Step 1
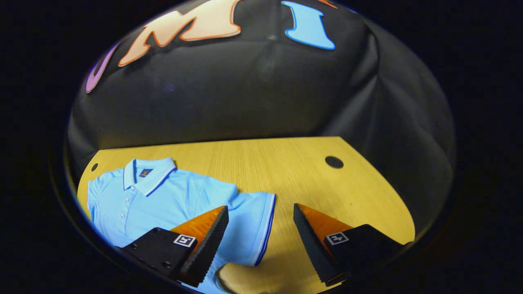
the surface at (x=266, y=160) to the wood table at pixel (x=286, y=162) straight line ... 4.8 centimeters.
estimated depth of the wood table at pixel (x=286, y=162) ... 30.3 centimeters.
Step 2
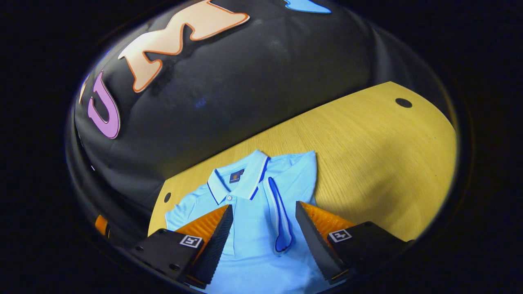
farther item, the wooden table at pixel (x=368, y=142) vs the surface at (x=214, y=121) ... The surface at (x=214, y=121).
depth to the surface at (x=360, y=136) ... 20.0 centimeters.
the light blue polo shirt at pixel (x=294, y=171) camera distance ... 21.3 centimeters.
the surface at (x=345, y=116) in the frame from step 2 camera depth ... 25.6 centimeters.
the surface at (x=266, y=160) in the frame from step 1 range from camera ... 30.7 centimeters.
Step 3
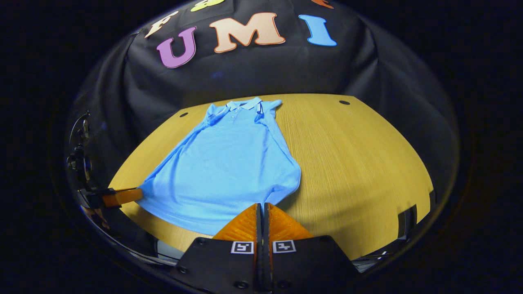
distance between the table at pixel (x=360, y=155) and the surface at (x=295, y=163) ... 16.6 centimeters.
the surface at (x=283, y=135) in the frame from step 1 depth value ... 40.6 centimeters.
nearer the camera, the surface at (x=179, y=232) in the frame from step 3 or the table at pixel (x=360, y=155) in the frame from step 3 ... The surface at (x=179, y=232) in the frame from step 3.
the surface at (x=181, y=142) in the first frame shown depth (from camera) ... 33.8 centimeters.
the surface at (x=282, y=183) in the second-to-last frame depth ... 21.2 centimeters.
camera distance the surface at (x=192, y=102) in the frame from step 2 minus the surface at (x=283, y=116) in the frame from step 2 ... -6.3 centimeters.
